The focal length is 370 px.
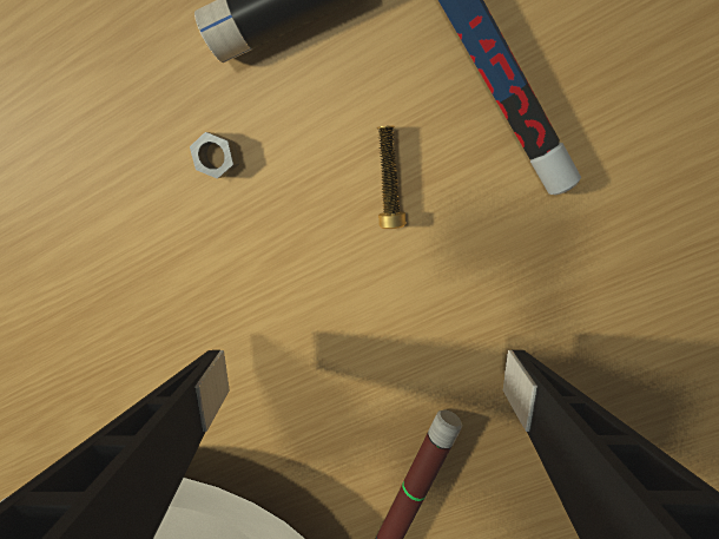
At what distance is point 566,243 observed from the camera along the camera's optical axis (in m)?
0.135

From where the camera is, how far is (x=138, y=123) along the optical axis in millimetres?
128

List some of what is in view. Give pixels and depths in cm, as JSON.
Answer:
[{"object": "bolt", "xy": [389, 182], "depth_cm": 12.4}, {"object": "battery", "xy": [266, 14], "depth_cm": 10.5}, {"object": "marker", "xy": [417, 481], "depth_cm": 15.8}, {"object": "nut", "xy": [203, 159], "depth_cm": 12.7}]

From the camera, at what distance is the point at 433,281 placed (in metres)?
0.142

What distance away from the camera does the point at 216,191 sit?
0.441 ft

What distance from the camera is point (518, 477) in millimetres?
169

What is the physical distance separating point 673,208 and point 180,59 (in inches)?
6.86

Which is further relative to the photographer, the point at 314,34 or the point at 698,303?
the point at 698,303

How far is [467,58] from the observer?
11.8cm

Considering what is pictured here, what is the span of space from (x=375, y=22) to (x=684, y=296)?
148 mm

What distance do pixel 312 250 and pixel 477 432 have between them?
0.106 m

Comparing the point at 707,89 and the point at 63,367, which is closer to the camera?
the point at 707,89

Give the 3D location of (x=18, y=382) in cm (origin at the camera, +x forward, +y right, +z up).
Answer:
(16.3, -14.6, -4.8)

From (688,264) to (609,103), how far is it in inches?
2.66

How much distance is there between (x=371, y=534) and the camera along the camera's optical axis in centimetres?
18.3

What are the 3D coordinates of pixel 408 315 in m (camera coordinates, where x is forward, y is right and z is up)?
(0.146, 0.019, -0.018)

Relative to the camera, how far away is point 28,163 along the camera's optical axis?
134 mm
